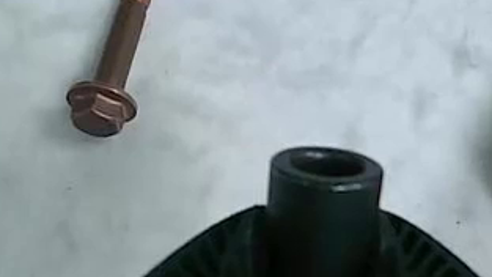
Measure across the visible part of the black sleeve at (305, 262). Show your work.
Physical span ≈ 2.0 cm
Edges: (266, 259), (375, 269)
Span in the image = √((375 − 266)² + (269 − 259)²) = 109 px
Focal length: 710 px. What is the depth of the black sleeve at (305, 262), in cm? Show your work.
Distance from the camera = focal length × physical span ÷ span in the image = 710 × 2.0 ÷ 109 = 13.0 cm
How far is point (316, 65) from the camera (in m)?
0.260
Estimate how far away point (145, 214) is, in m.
0.222
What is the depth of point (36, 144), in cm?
22.9
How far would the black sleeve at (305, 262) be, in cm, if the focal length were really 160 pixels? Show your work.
Distance from the camera = focal length × physical span ÷ span in the image = 160 × 2.0 ÷ 109 = 2.9 cm
